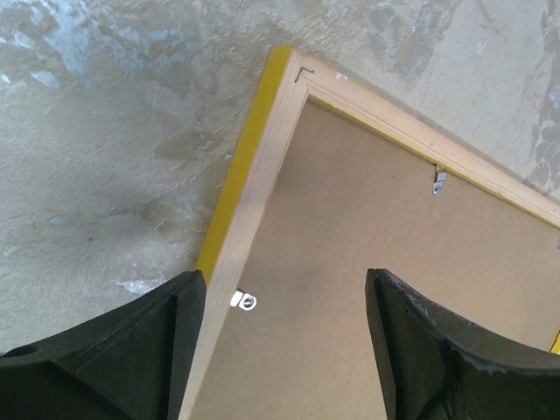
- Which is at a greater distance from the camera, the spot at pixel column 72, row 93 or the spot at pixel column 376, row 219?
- That's the spot at pixel column 376, row 219.
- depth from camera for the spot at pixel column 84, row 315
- Somewhere near 16.6 centimeters.
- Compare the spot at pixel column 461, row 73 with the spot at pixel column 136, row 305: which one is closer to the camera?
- Should be the spot at pixel column 136, row 305.
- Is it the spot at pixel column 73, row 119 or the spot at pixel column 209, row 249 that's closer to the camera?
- Looks like the spot at pixel column 73, row 119.
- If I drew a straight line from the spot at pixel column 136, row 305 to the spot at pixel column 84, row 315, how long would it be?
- Somewhere around 7.9 centimeters.
